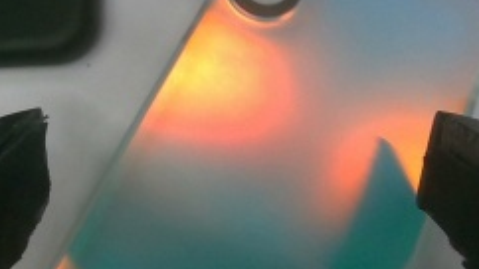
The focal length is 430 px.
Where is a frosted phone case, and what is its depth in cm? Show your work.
Pixel: (246, 236)
Edges: (136, 124), (416, 232)
Span in pixels = sqrt((416 - 136)^2 + (232 - 124)^2) = 300 px
True span ≈ 7.6 cm
Distance = focal length * true span / span in pixels = 430 * 7.6 / 300 = 10.9 cm
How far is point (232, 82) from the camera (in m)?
0.117
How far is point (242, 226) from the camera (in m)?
0.107
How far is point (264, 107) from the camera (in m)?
0.115
